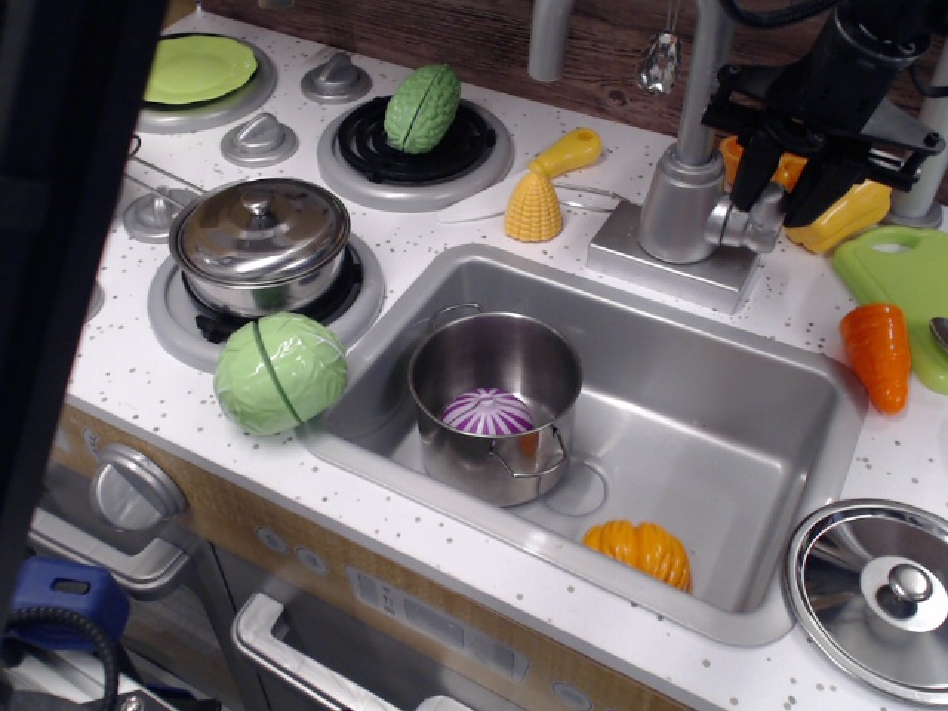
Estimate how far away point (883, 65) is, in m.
0.357
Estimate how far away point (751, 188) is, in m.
0.439
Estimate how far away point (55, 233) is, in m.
0.144
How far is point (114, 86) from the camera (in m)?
0.138
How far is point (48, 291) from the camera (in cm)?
14.9
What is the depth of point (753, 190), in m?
0.439
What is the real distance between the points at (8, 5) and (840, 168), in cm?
37.0
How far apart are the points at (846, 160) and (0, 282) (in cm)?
37.1
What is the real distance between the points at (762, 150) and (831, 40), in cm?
5.6
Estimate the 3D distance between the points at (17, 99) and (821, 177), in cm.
38.1
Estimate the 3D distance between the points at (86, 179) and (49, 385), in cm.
3.9
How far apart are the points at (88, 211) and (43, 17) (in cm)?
3.1
